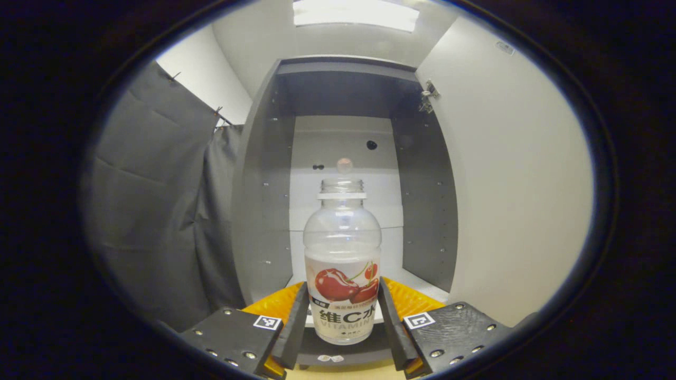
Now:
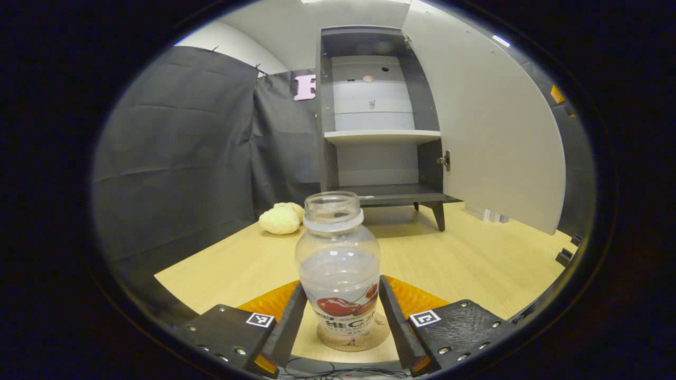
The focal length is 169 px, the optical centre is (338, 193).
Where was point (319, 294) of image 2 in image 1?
moved
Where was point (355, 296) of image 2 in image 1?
moved
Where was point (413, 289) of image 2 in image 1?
on the gripper
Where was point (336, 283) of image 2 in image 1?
moved
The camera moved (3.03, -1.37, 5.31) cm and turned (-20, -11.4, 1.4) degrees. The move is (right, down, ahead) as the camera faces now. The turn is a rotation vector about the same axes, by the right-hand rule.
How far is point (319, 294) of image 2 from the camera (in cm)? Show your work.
Same point in image 1: it moved, so can't triangulate
Depth ≈ 10.3 cm
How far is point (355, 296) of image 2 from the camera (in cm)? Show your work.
Same point in image 1: it moved, so can't triangulate
Depth ≈ 10.0 cm
